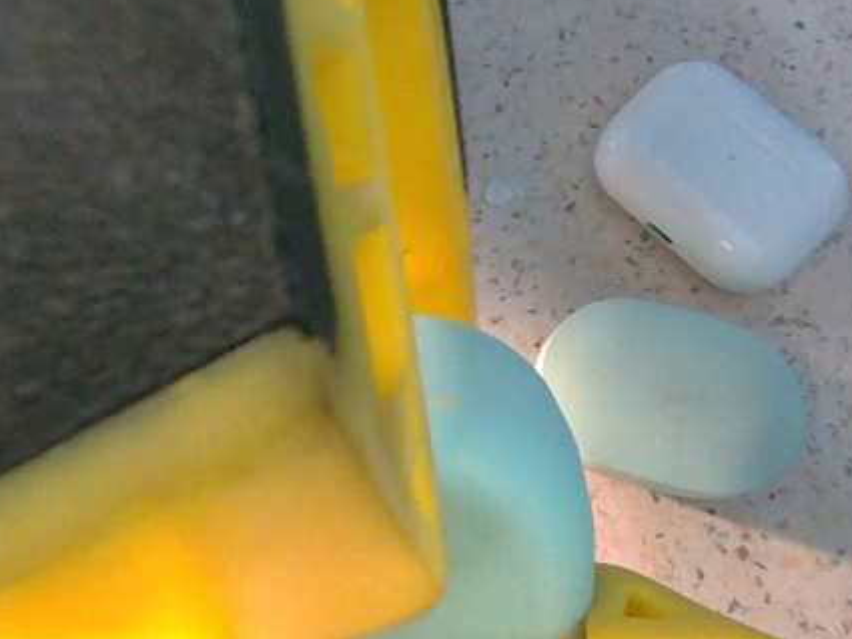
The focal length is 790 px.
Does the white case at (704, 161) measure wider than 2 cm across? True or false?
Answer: true
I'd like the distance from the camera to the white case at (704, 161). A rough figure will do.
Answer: It's about 8 in away.
